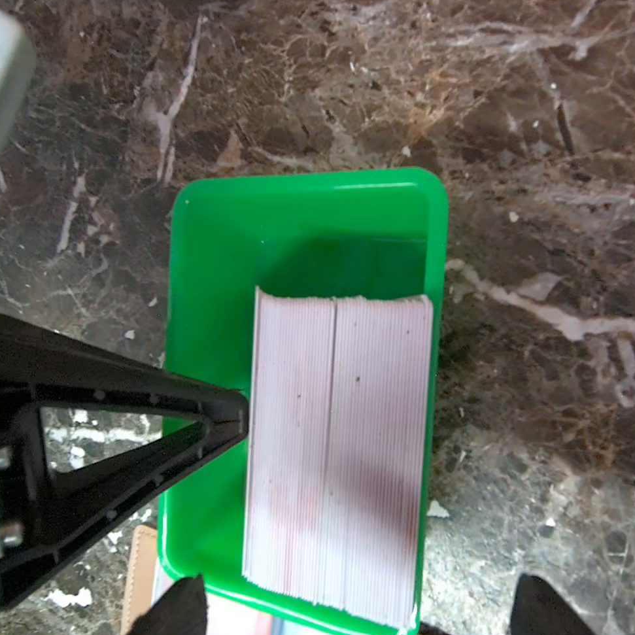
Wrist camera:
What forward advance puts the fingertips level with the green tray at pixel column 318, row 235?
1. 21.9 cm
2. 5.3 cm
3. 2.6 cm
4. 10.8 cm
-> 4. 10.8 cm
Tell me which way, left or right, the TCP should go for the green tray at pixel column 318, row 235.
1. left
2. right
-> 1. left
